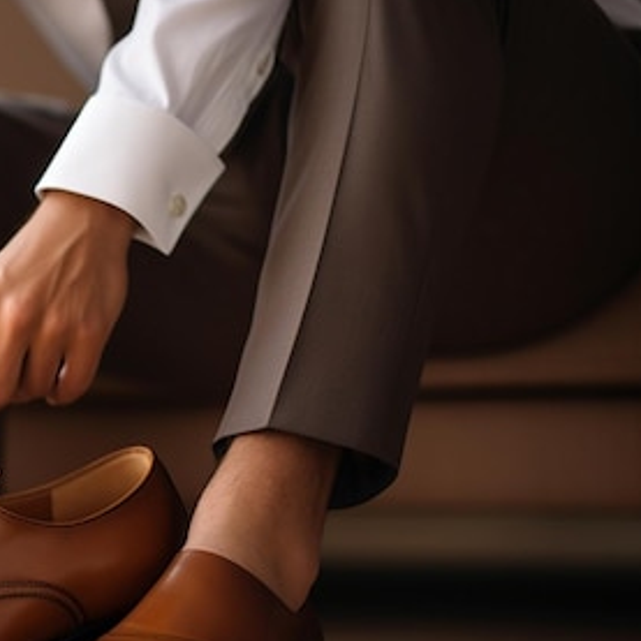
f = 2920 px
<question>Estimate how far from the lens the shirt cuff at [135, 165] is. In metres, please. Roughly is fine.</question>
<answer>About 1.4 meters.</answer>
